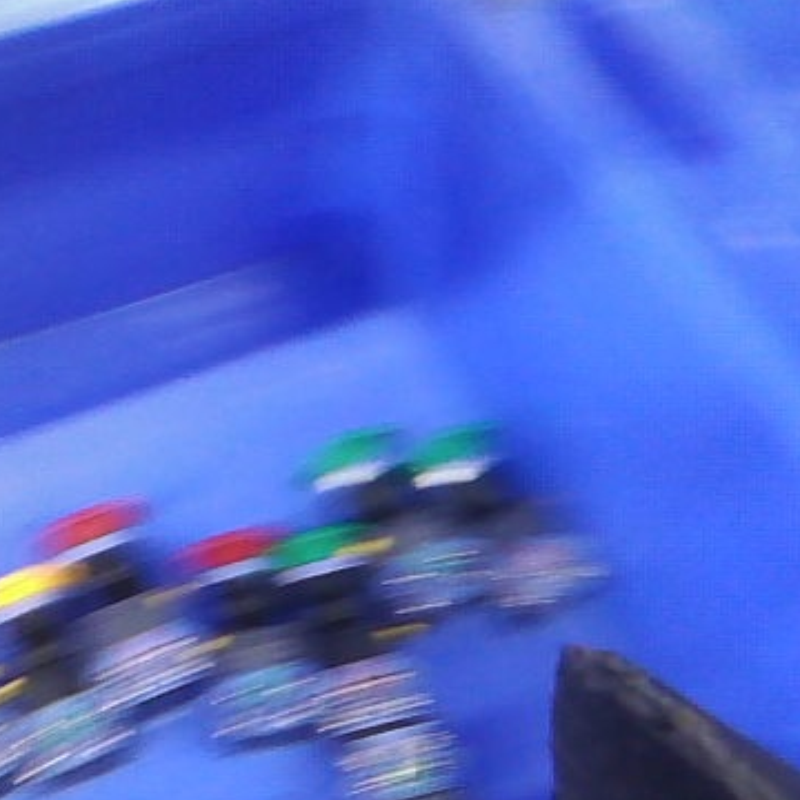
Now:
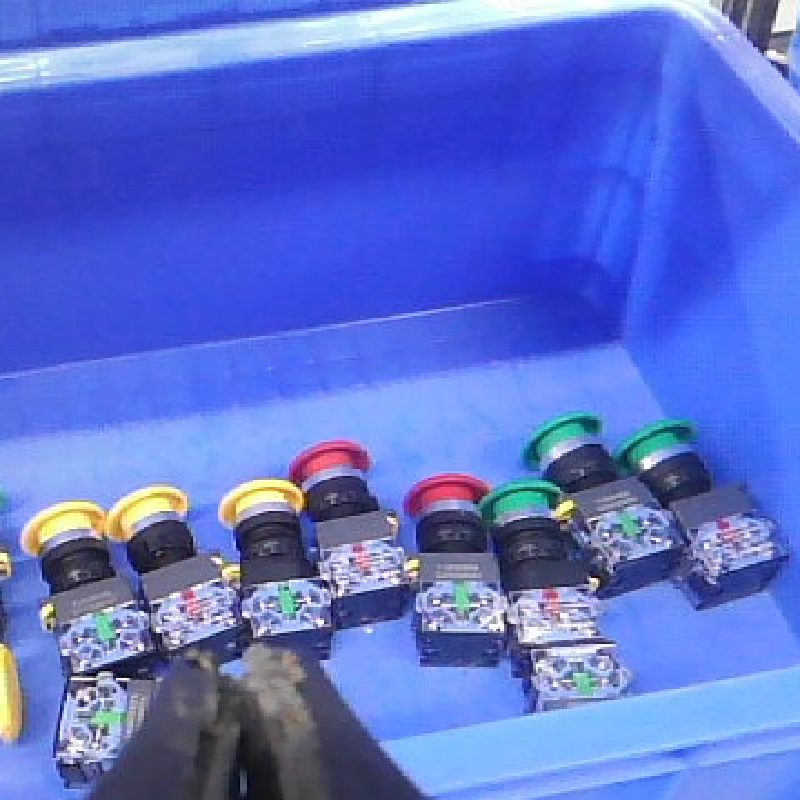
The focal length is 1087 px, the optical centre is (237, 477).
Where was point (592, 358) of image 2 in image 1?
[375, 332]
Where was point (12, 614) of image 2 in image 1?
out of view
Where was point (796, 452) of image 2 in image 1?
[607, 471]
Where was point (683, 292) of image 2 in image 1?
[470, 268]
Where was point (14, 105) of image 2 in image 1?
out of view
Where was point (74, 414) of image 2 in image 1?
out of view
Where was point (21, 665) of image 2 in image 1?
out of view
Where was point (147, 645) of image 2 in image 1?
out of view
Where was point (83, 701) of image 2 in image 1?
out of view
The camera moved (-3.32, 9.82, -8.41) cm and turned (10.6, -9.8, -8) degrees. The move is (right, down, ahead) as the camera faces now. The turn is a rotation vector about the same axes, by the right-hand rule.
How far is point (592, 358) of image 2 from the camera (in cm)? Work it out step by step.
Match in image 1: (375, 332)
Lens distortion: small
Without the rotation = (375, 332) rotated by (-10.6, 9.8, 8) degrees = (574, 567)
Parallax in y = 567 - 358 = 209 px
Pixels from centre = 567 - 477 = 90 px
Depth = (focal length * move down - pixels from centre * move ahead) / parallax = (1087 * 9.82 - 90 * (-8.41)) / 209 = (10674.34 - (-756.9)) / 209 = 11431.24 / 209 = 54.7 cm
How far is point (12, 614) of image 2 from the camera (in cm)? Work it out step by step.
Match in image 1: out of view, so can't triangulate
Depth by eye: about 46.2 cm
